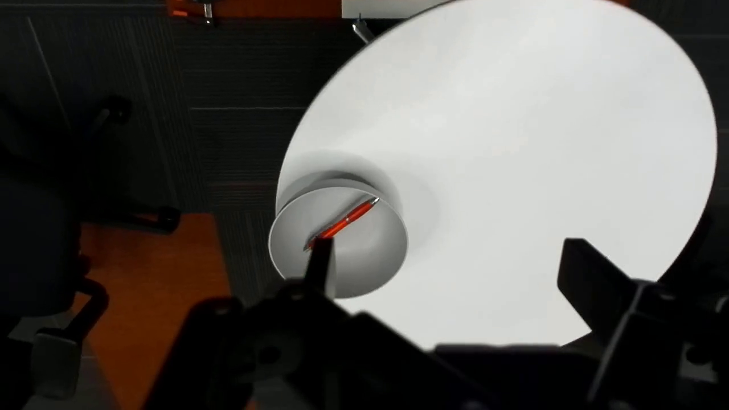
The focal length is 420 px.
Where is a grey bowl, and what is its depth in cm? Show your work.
Pixel: (371, 242)
Endpoints: (278, 213), (403, 260)
Span in the image = sqrt((403 - 278)**2 + (260 - 213)**2) = 134 px
Actual span ~ 16.9 cm
Distance from the camera = focal length * actual span / span in the image = 420 * 16.9 / 134 = 53.0 cm
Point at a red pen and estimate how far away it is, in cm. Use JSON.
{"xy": [363, 208], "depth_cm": 51.5}
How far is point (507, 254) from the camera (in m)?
0.621
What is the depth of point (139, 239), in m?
1.474
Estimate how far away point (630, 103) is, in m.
0.513
